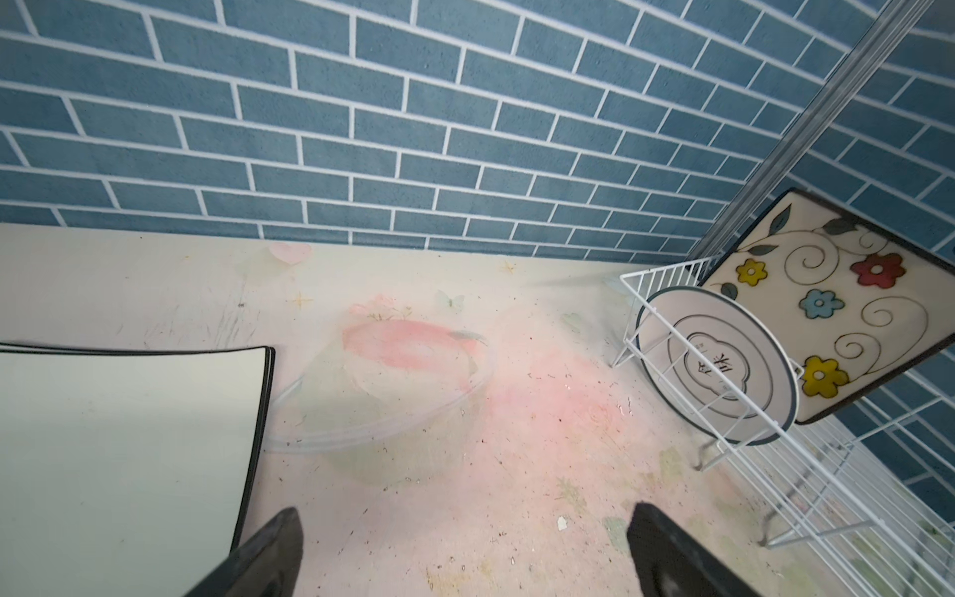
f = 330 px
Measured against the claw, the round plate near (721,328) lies right.
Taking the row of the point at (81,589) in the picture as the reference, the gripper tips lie above it.
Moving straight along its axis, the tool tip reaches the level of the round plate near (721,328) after 24.8 centimeters.
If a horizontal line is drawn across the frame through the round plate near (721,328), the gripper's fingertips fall below it.
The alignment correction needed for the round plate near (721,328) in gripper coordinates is 27.4 centimeters to the right and 7.1 centimeters down.
